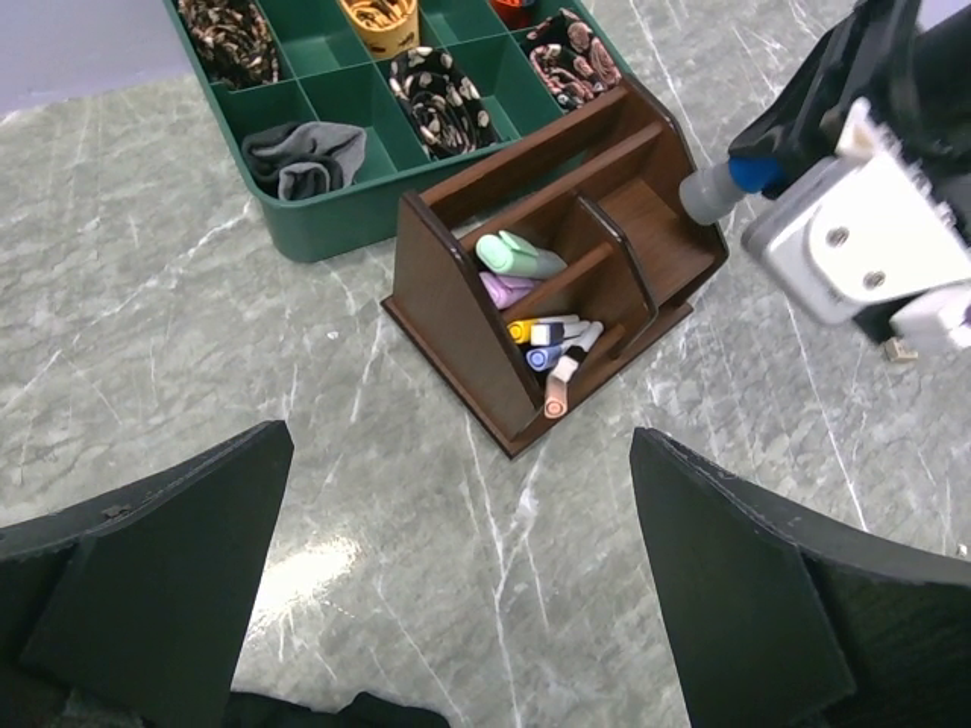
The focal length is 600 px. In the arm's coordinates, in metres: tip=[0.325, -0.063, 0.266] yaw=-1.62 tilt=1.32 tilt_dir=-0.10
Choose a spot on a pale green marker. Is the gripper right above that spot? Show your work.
Pale green marker: pixel (507, 254)
Spot straight below the gripper: (411, 561)
Gap right in the picture ≈ 0.035 m
Gap up in the picture ≈ 0.137 m
Picture right, in the arm's axes = (cos(yaw), sin(yaw)) = (cos(-1.62), sin(-1.62)) = (-0.049, -0.999)
Picture up, in the arm's axes = (-sin(yaw), cos(yaw)) = (0.999, -0.049)
Move = gap right * picture right + gap up * picture up = 0.035 * (-0.049, -0.999) + 0.137 * (0.999, -0.049) = (0.135, -0.042) m
Goal = tip + move = (0.325, -0.063) + (0.135, -0.042) = (0.460, -0.105) m
Length of the move = sqrt(0.135^2 + (-0.042)^2) = 0.141 m
Lined up (within 0.02 m)? 0.141 >= 0.02, so no
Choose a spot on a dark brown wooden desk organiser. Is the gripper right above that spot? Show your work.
Dark brown wooden desk organiser: pixel (645, 234)
Spot straight below the gripper: (411, 561)
Gap right in the picture ≈ 0.141 m
Gap up in the picture ≈ 0.205 m
Picture right, in the arm's axes = (cos(yaw), sin(yaw)) = (cos(-1.62), sin(-1.62)) = (-0.049, -0.999)
Picture up, in the arm's axes = (-sin(yaw), cos(yaw)) = (0.999, -0.049)
Move = gap right * picture right + gap up * picture up = 0.141 * (-0.049, -0.999) + 0.205 * (0.999, -0.049) = (0.198, -0.151) m
Goal = tip + move = (0.325, -0.063) + (0.198, -0.151) = (0.523, -0.214) m
Length of the move = sqrt(0.198^2 + (-0.151)^2) = 0.249 m
Lined up (within 0.02 m)? 0.249 >= 0.02, so no
